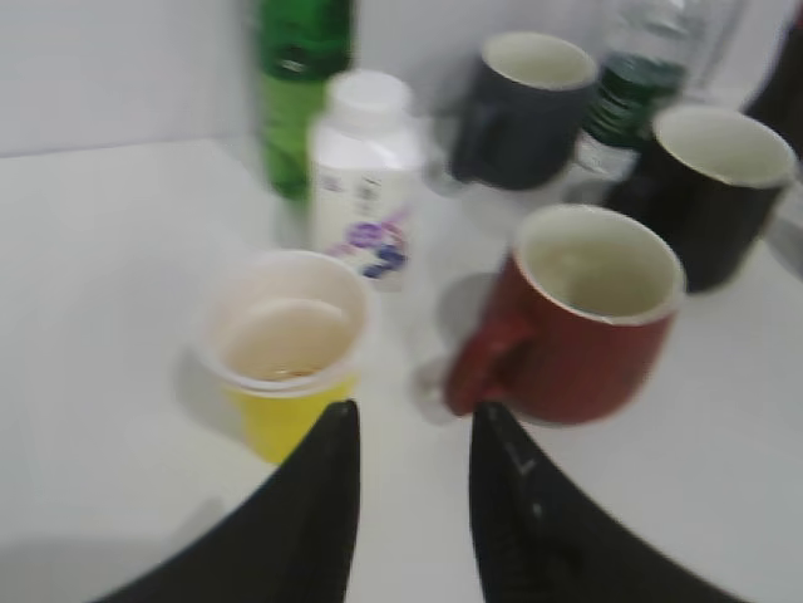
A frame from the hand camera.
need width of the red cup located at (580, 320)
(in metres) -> 0.080 m
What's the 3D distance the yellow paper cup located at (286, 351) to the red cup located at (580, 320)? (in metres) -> 0.131 m
